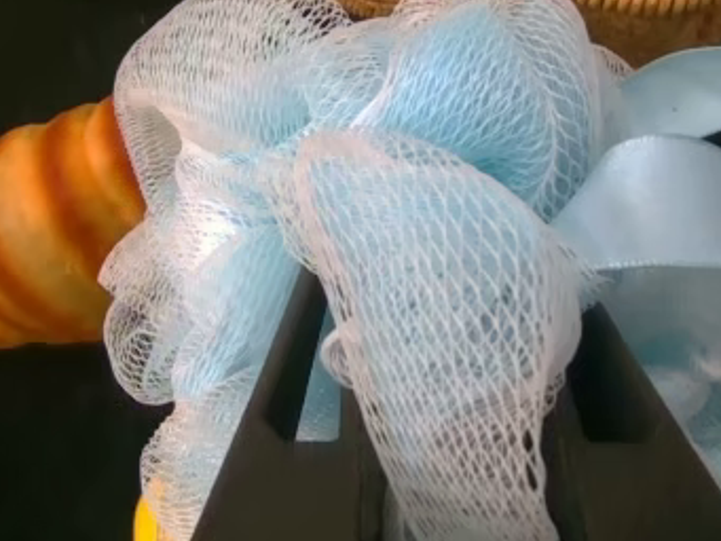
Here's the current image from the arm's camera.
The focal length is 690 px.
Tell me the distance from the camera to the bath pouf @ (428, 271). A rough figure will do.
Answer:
approx. 7cm
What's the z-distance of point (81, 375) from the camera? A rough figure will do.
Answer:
approx. 27cm
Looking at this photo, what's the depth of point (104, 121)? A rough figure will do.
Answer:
approx. 23cm
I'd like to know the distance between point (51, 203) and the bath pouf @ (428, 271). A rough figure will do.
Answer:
approx. 19cm
